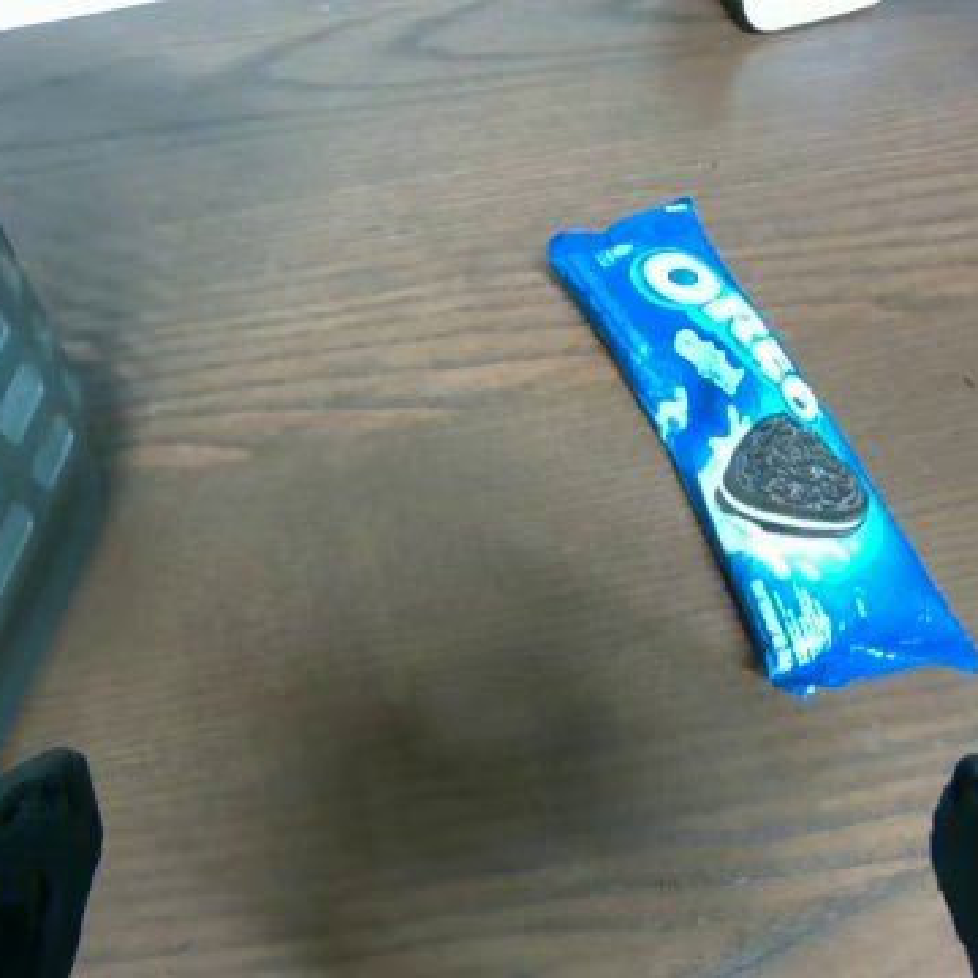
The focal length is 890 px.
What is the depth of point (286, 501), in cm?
30.4
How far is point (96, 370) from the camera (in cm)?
34.5
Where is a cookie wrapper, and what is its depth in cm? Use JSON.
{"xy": [848, 620], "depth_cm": 24.1}
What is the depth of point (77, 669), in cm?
27.4
